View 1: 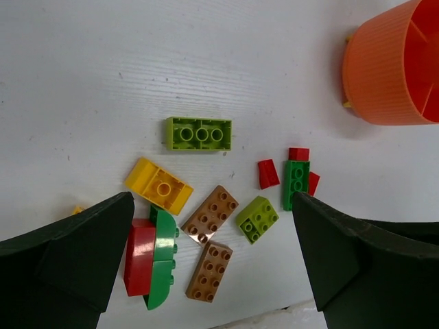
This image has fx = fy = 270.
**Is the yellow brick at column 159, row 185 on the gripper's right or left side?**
Left

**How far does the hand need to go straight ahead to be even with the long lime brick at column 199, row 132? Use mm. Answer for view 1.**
120 millimeters

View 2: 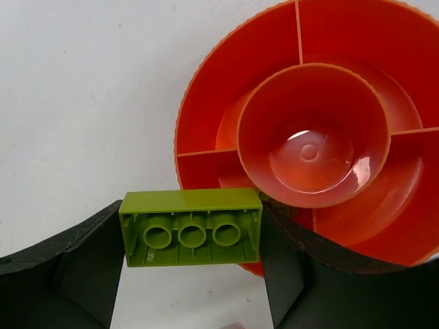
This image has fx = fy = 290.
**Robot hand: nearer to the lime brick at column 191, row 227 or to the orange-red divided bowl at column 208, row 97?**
The lime brick

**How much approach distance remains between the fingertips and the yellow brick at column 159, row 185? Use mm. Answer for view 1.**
64 millimeters

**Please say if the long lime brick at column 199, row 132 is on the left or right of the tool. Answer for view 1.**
Left

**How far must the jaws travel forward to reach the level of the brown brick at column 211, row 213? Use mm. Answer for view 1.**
64 millimeters

